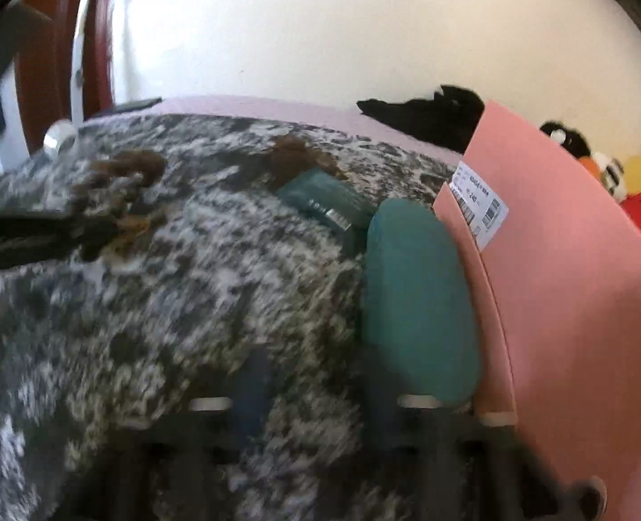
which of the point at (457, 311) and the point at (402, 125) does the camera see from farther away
The point at (402, 125)

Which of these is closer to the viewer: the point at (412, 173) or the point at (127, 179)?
The point at (127, 179)

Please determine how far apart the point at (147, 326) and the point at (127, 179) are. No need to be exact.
~7 inches

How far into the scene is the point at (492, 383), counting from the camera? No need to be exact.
~5 inches

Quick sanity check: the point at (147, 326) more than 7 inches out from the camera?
No

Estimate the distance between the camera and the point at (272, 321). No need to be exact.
~6 inches

